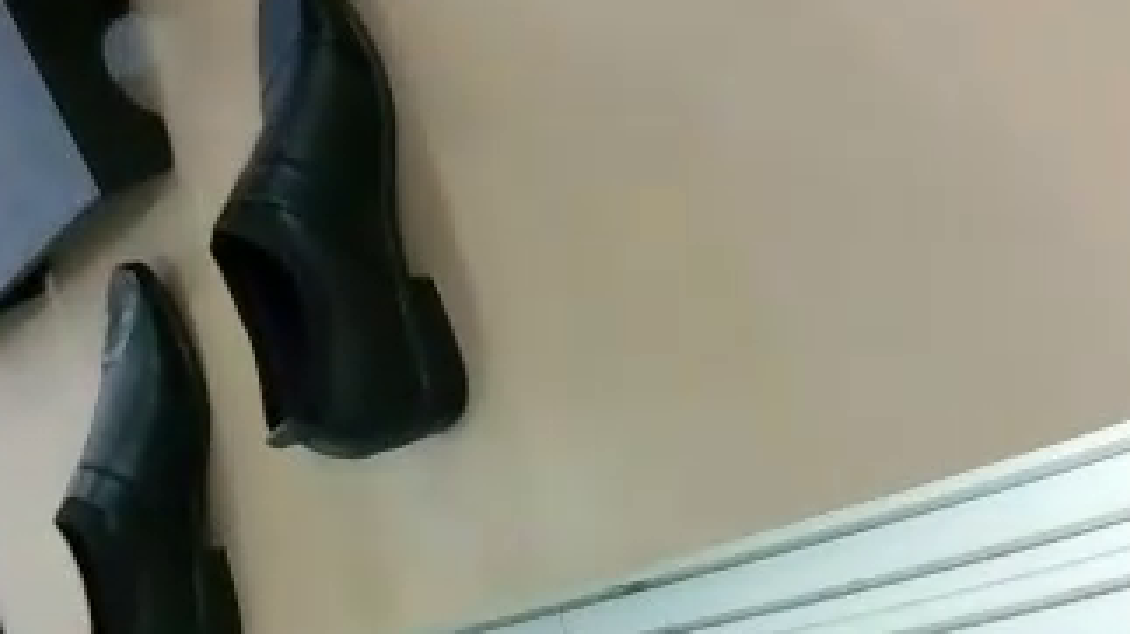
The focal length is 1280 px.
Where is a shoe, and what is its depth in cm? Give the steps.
Location: (355, 348)
Edge pixels: (216, 234), (395, 186)
Apparent span = sqrt((395 - 216)**2 + (234 - 186)**2) = 185 px
Real span ~ 9.2 cm
Depth = focal length * real span / apparent span = 1280 * 9.2 / 185 = 63.7 cm
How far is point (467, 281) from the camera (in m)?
0.62
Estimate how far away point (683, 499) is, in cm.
54.3
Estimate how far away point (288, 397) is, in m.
0.62
